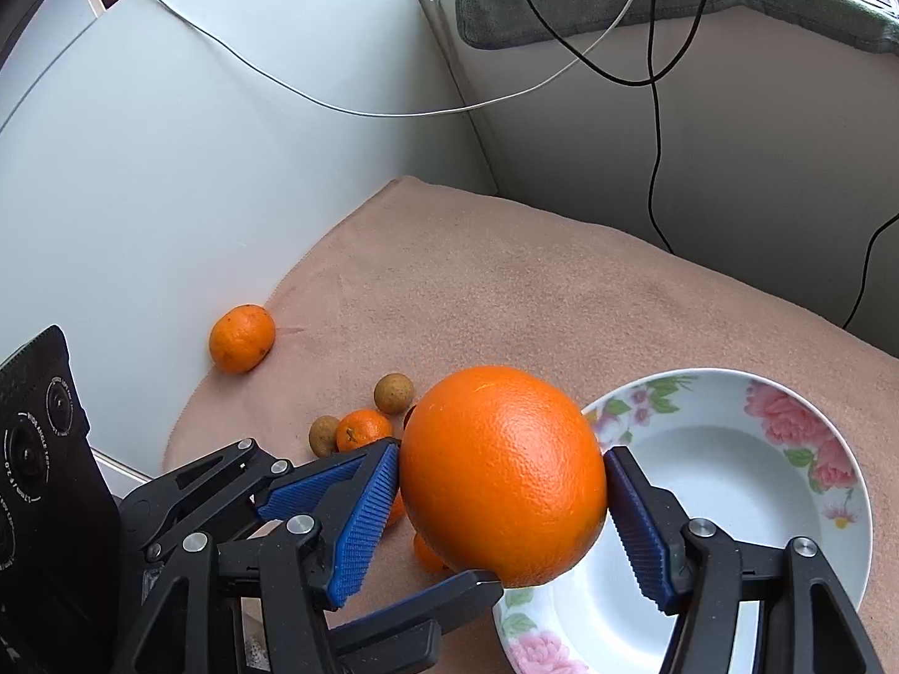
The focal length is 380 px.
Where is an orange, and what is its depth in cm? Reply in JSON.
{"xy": [500, 460], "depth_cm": 9.3}
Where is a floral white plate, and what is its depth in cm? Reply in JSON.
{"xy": [744, 452], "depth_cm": 15.3}
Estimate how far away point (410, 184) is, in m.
0.398
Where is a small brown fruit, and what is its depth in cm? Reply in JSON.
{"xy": [393, 393], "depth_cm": 23.4}
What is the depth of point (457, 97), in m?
0.425
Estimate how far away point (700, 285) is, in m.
0.225
